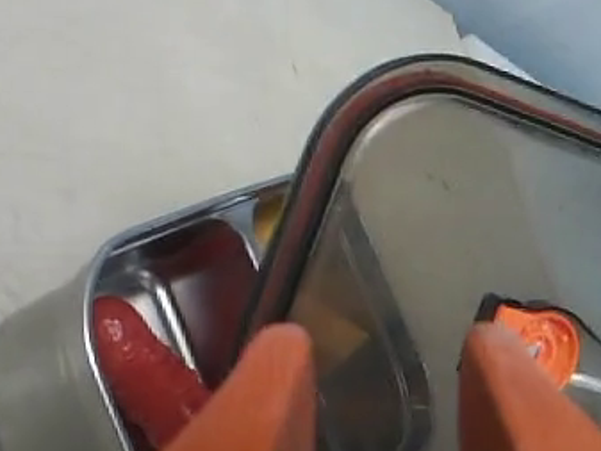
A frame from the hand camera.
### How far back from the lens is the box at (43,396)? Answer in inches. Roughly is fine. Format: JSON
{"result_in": 11}

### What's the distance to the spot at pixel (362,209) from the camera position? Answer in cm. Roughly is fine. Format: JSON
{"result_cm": 20}

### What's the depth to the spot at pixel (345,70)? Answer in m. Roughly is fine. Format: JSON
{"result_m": 0.69}

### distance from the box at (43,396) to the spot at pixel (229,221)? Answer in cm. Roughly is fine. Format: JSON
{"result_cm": 12}

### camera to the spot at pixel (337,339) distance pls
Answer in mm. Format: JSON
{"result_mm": 205}

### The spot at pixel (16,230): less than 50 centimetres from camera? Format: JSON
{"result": true}

